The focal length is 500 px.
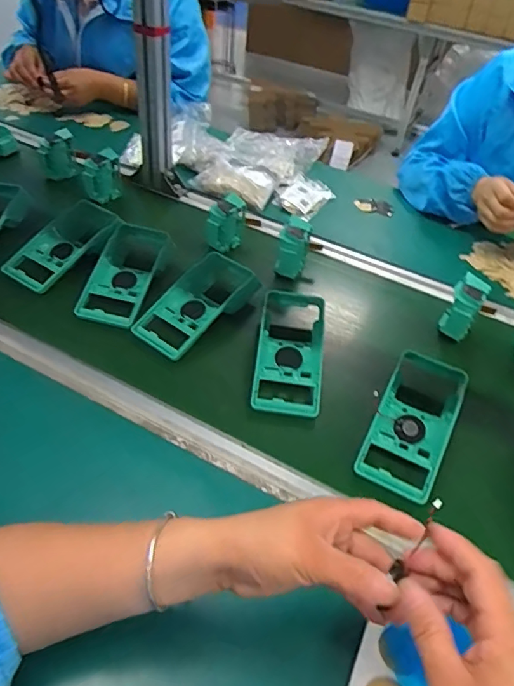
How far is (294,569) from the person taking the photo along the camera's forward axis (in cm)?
31.0

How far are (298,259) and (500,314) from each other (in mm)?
316

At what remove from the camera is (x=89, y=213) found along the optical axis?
78.5 centimetres

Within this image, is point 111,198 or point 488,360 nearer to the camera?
point 488,360

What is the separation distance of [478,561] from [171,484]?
323mm

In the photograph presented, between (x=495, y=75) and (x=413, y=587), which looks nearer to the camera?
(x=413, y=587)

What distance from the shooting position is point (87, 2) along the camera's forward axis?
1.088m

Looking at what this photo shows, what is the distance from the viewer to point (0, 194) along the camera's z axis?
81.3cm

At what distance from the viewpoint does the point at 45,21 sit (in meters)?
1.157

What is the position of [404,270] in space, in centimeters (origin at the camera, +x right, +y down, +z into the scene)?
(24.7, -12.1, 83.3)

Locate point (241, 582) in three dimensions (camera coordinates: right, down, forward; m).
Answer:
(-0.010, 0.156, 0.323)

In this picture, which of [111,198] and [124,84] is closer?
[111,198]

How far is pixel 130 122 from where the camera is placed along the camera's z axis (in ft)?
3.801

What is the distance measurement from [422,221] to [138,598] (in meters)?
0.874

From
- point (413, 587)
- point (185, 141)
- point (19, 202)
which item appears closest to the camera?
point (413, 587)

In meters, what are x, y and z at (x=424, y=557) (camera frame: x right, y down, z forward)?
(0.108, 0.138, 0.320)

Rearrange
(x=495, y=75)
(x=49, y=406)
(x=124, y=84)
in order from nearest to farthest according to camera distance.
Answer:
(x=49, y=406) → (x=495, y=75) → (x=124, y=84)

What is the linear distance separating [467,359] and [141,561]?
0.542m

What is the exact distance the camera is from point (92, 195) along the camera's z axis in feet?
2.906

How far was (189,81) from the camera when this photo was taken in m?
1.151

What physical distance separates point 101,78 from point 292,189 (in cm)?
55.0

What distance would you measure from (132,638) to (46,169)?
2.753ft

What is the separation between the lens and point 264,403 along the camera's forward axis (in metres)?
0.584
